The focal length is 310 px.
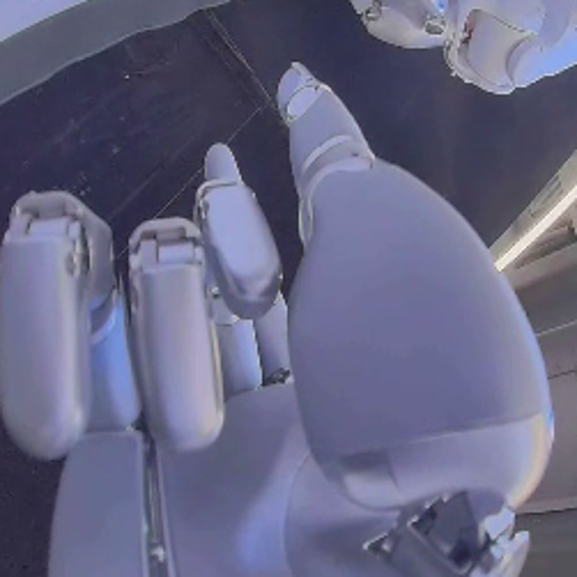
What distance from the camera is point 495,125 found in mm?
910

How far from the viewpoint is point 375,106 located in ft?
3.157

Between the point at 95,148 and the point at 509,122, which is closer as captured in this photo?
the point at 95,148

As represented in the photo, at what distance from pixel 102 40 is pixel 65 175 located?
20.21 inches

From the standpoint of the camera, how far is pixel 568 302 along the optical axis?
79.36 inches

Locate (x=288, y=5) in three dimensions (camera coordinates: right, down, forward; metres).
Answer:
(-0.012, -0.714, 0.809)

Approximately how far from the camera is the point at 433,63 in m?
0.838

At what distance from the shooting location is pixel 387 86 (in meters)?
0.914

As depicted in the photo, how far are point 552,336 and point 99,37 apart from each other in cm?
315.4

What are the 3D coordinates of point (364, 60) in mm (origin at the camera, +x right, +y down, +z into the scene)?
(249, -595, 878)

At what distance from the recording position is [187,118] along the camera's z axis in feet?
2.634

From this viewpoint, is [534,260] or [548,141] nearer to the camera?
[548,141]

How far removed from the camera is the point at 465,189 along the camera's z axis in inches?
42.09

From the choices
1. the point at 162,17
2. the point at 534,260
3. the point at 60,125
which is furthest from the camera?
the point at 534,260

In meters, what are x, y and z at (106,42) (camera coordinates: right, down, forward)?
(-0.190, -0.184, 0.238)

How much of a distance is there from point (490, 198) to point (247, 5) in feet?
3.643

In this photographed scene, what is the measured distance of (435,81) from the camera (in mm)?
870

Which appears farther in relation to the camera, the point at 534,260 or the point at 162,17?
the point at 534,260

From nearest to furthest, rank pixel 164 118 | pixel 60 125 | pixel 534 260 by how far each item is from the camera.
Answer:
pixel 60 125 → pixel 164 118 → pixel 534 260

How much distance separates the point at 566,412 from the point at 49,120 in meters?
3.456

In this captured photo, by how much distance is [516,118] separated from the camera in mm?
879

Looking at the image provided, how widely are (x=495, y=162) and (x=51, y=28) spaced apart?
1.310m

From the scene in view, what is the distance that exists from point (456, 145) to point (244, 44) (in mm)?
828
